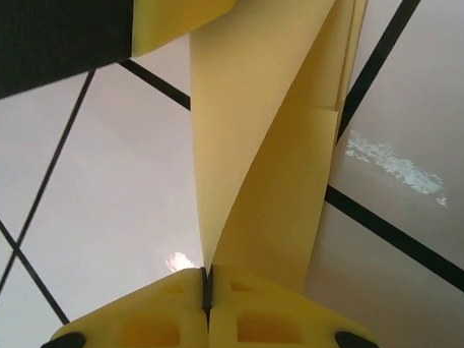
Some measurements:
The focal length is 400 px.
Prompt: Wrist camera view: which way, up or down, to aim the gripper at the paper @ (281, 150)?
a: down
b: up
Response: b

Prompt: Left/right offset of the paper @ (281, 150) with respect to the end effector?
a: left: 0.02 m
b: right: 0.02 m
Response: b

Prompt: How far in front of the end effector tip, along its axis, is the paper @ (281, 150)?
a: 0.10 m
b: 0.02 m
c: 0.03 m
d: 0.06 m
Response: c

